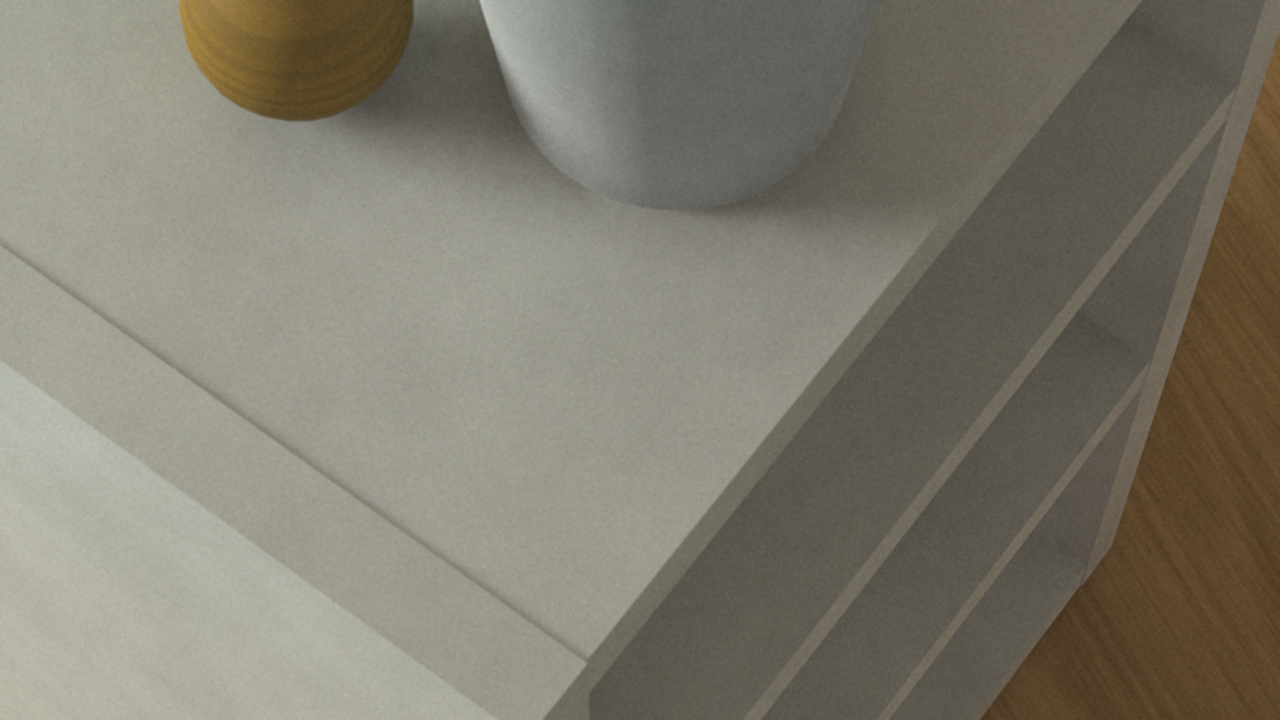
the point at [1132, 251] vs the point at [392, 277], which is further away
point at [1132, 251]
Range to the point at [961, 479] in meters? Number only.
0.915
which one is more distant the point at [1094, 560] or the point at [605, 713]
point at [1094, 560]
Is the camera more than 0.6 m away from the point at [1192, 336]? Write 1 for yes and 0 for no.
1
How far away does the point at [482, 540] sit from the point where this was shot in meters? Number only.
0.595
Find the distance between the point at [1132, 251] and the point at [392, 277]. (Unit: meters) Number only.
0.320
